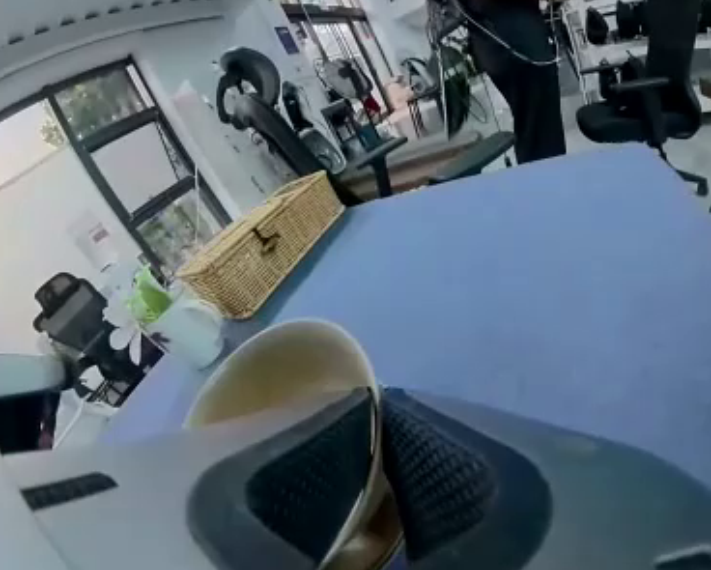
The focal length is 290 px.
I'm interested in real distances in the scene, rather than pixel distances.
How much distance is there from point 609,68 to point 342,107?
348.9cm

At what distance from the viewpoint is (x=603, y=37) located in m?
1.076

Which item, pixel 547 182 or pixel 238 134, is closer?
pixel 547 182

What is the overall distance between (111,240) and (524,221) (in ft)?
8.614

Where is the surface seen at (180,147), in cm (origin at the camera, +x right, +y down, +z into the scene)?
(-192.3, -143.2, 272.1)

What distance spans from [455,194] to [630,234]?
0.254 meters

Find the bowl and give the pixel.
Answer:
(269, 373)

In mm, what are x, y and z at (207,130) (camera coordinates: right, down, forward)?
(-1422, -1418, 2385)

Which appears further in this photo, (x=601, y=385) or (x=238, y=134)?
(x=238, y=134)

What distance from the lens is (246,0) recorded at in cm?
245.9

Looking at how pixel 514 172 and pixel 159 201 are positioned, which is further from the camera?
pixel 159 201

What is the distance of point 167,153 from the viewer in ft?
8.794

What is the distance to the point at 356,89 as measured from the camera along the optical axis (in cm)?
379.2

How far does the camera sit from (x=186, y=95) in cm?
218.7

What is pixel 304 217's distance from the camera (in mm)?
499

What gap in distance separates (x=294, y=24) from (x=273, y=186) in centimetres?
356.8

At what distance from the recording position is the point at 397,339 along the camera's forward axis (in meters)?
0.254

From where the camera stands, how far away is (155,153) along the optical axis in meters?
2.588
